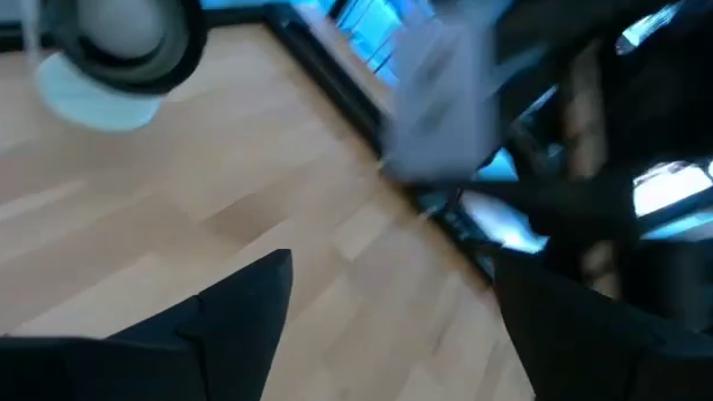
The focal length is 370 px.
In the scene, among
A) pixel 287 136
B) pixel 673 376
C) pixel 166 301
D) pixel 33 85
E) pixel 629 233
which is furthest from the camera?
pixel 287 136

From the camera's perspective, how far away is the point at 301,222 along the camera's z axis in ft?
1.500

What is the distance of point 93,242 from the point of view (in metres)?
0.320

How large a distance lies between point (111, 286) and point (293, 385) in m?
0.185

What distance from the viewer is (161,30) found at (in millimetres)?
305

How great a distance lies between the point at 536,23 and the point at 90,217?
36.7cm

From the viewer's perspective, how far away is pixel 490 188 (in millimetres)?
134

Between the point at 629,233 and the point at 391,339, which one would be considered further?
the point at 391,339

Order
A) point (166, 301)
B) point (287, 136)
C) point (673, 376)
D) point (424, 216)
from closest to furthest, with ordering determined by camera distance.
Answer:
point (673, 376) < point (166, 301) < point (287, 136) < point (424, 216)

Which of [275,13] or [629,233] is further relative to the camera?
[275,13]

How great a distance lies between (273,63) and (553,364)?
58.8 cm

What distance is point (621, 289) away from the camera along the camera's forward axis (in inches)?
6.04

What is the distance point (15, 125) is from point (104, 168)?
0.254 ft

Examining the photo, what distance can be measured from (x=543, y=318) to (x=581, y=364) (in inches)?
0.50

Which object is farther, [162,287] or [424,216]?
[424,216]

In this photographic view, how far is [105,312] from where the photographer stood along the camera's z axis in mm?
299

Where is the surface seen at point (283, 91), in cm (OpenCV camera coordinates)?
(-11.0, -16.4, 56.3)

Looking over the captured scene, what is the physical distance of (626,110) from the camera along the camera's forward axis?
15.4 cm

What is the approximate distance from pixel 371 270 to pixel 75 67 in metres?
0.361

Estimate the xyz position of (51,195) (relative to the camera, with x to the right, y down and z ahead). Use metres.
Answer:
(-0.264, -0.005, 0.320)

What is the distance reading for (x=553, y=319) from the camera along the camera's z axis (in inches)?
3.05

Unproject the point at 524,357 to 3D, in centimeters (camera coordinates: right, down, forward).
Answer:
(4.1, 3.8, 8.9)

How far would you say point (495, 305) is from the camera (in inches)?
23.25
